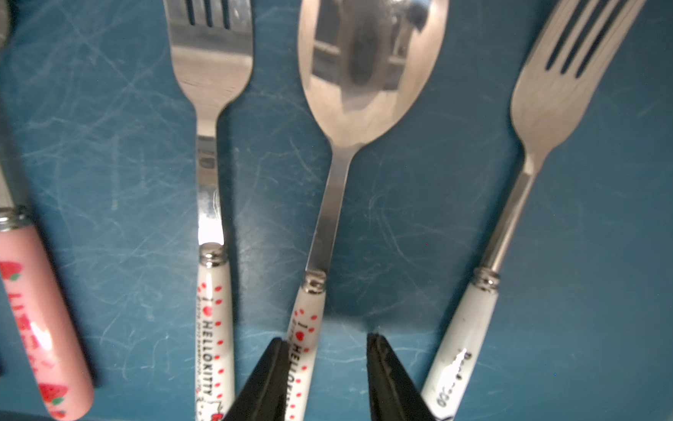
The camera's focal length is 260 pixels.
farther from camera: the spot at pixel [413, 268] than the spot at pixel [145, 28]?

Yes

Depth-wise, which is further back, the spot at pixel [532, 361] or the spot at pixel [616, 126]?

spot at pixel [532, 361]

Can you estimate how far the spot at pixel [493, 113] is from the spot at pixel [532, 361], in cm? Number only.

10.5

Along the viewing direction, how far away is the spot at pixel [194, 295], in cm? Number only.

10.2

